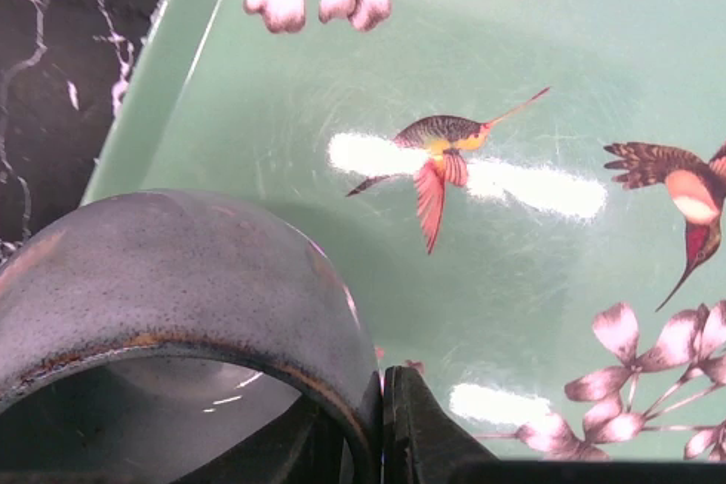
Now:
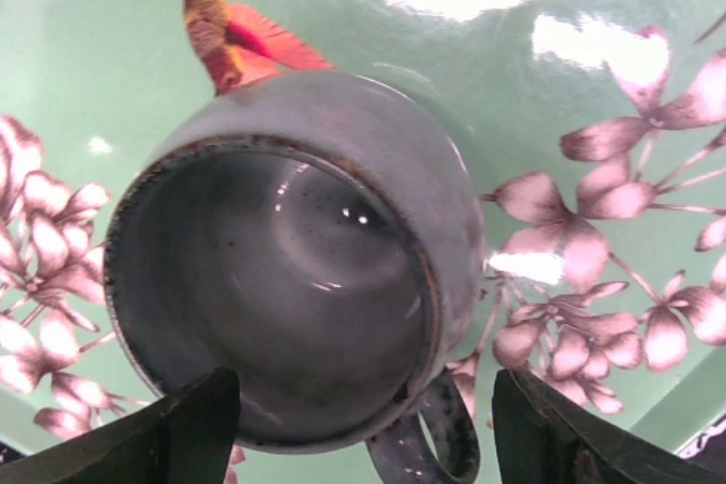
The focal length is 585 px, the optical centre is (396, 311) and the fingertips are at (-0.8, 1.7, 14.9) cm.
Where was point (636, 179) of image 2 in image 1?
[627, 411]
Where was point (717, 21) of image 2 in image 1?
[668, 296]
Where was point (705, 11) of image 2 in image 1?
[658, 290]
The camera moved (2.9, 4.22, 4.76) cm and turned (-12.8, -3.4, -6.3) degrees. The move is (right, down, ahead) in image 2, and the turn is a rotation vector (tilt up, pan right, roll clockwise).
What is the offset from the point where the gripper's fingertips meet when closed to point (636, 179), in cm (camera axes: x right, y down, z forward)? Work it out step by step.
In image 1: (627, 411)
Lens distortion: small
With the camera's turn undone = (627, 411) rotated by (12.8, 3.4, 6.3) degrees = (658, 307)
Shift in y = 307 - 179 = 128 px
Pixels from centre = 307 - 311 = -4 px
Depth = (focal length * move down - pixels from centre * move ahead) / shift = (585 * 4.22 - (-4) * 4.76) / 128 = (2468.7 - (-19.04)) / 128 = 2487.74 / 128 = 19.4 cm
Right of the camera = (x - centre x) * depth / focal length = (636 - 396) * 19.4 / 585 = 8.0 cm
Down from the camera = (y - centre y) * depth / focal length = (179 - 311) * 19.4 / 585 = -4.4 cm
Offset = (right, down, depth) - fingertips = (8.0, -4.4, 19.4) - (-0.8, 1.7, 14.9) = (8.8, -6.1, 4.5) cm
Would closing now pinch that exact spot? no
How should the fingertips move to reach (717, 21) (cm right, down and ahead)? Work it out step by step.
In image 1: (668, 296)
Lens distortion: small
With the camera's turn undone = (668, 296) rotated by (12.8, 3.4, 6.3) degrees = (727, 194)
Shift in y = 194 - 21 = 173 px
Pixels from centre = 194 - 311 = -117 px
Depth = (focal length * move down - pixels from centre * move ahead) / shift = (585 * 4.22 - (-117) * 4.76) / 173 = (2468.7 - (-556.92)) / 173 = 3025.62 / 173 = 17.5 cm
Right of the camera ~ 9.7 cm
Down from the camera ~ -8.8 cm
Offset = (right, down, depth) - fingertips = (9.7, -8.8, 17.5) - (-0.8, 1.7, 14.9) = (10.5, -10.5, 2.6) cm
Would closing now pinch that exact spot? no
